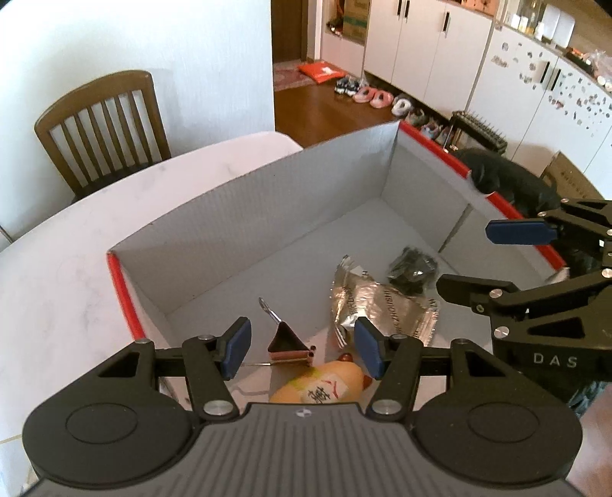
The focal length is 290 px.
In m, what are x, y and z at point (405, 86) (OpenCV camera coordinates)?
(0.767, -1.263, 1.770)

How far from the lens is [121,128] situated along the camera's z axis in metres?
0.768

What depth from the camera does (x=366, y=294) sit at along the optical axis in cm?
22.6

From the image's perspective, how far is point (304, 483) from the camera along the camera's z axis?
38 millimetres

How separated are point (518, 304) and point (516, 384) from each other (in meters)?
0.060

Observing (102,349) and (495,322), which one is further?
(102,349)

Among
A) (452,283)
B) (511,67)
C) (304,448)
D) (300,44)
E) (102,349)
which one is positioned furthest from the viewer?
(300,44)

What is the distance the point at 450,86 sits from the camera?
1435 mm

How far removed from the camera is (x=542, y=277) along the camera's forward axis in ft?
0.576

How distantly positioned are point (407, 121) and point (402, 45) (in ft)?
1.963

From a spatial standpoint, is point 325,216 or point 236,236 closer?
point 236,236

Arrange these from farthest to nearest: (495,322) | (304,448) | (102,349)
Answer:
(102,349)
(495,322)
(304,448)

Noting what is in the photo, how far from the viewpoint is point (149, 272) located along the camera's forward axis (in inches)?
7.50

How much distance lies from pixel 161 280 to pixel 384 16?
233.9 cm

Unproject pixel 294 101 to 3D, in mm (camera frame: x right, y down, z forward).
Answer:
(-66, -1195, 2001)

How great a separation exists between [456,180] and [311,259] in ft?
0.520

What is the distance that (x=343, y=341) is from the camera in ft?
0.664

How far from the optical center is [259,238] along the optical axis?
0.251m

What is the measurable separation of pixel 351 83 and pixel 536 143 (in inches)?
59.85

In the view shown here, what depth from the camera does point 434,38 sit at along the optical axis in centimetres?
130.8

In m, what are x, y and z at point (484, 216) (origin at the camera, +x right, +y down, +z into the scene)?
(0.158, -0.034, 0.211)

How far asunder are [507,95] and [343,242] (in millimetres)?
1656

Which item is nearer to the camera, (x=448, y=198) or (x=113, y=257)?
(x=113, y=257)
